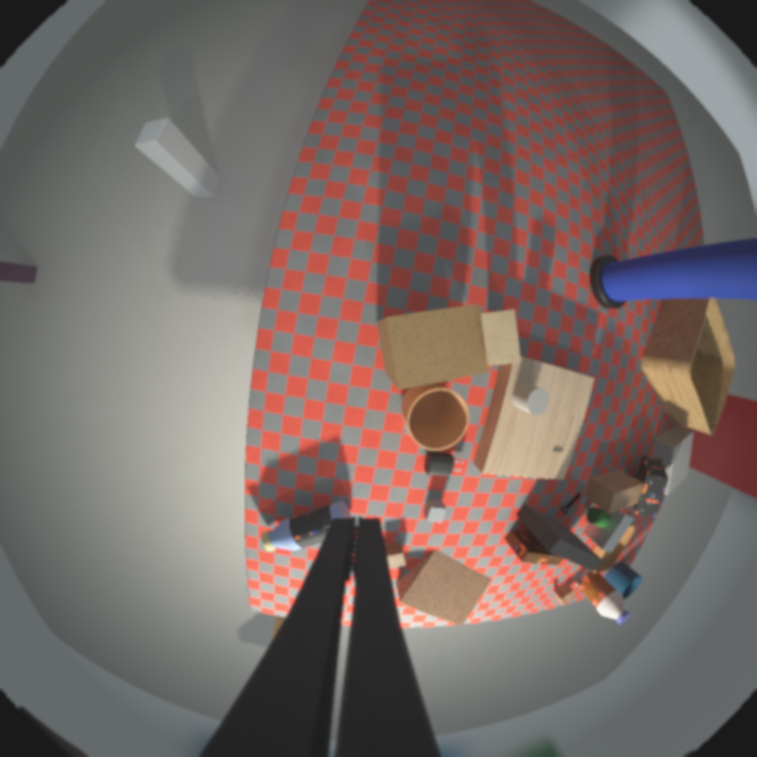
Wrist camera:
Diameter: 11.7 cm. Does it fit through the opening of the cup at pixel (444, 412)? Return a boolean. false
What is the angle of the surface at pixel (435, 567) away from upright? 64°
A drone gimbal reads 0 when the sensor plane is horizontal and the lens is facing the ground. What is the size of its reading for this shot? 10°
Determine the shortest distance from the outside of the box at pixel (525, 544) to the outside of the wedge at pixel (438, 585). 7.8 cm
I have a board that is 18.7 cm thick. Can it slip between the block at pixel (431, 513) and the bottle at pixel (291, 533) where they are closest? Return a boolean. false
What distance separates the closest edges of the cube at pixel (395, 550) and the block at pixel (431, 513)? 6.3 cm
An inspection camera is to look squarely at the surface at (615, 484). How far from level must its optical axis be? 0°
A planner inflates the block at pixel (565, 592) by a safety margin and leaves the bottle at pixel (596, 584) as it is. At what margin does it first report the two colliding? 1.9 cm
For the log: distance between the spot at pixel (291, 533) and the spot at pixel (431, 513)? 19.4 cm
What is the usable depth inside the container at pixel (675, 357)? 11.3 cm
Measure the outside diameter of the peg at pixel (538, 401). 3.3 cm
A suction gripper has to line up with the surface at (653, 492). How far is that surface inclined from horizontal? 47°
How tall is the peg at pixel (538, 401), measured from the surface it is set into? 3.8 cm
